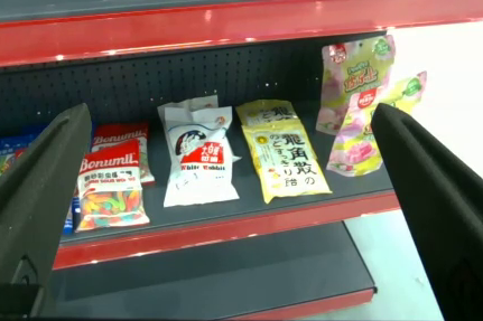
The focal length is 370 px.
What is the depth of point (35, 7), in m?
0.363
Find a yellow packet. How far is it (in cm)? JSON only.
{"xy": [287, 168], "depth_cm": 75.8}
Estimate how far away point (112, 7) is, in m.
0.357
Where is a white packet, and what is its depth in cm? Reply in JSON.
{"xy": [195, 129], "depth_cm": 76.1}
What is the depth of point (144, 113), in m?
0.880
